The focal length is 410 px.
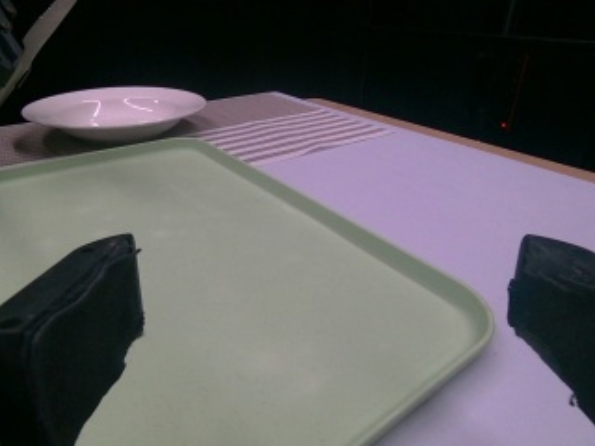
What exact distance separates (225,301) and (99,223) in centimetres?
13.9

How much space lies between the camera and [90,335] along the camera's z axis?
0.067m

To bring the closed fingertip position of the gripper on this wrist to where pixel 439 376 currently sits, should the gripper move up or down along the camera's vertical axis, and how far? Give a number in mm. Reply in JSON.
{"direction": "down", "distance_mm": 58}

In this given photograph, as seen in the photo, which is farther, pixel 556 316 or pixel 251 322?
pixel 251 322

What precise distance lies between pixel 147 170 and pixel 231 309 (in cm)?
23.1

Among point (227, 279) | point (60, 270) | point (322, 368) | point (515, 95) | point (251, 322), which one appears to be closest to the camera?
point (60, 270)

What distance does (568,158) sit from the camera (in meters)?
1.330

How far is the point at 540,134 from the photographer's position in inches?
53.74

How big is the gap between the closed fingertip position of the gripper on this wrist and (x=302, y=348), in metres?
0.102

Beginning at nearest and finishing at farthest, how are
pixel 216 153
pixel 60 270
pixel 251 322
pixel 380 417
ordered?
pixel 60 270, pixel 380 417, pixel 251 322, pixel 216 153

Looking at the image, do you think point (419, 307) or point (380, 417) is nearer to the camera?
point (380, 417)

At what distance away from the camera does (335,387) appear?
180 millimetres

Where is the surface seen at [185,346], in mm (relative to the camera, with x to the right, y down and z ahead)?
(-55, 61, 198)

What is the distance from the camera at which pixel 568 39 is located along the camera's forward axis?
4.108ft

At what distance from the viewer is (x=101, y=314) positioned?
7.0 centimetres

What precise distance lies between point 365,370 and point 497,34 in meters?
1.567

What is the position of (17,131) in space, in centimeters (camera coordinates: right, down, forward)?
(-35.9, -11.8, 50.7)

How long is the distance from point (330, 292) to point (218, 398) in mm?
91

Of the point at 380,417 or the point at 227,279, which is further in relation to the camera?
the point at 227,279

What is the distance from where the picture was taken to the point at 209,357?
0.630ft

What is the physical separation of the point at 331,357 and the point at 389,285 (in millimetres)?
69

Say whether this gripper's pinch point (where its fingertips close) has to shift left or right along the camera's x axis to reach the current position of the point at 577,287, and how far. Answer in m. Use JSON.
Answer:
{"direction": "right", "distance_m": 0.043}

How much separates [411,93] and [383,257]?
149.1 centimetres

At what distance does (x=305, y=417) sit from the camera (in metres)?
0.166

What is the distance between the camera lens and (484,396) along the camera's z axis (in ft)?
0.594

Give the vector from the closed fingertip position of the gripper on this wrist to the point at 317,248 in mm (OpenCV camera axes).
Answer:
(7, 11, 166)

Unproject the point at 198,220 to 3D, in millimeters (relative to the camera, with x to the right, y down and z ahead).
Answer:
(-76, -2, 309)
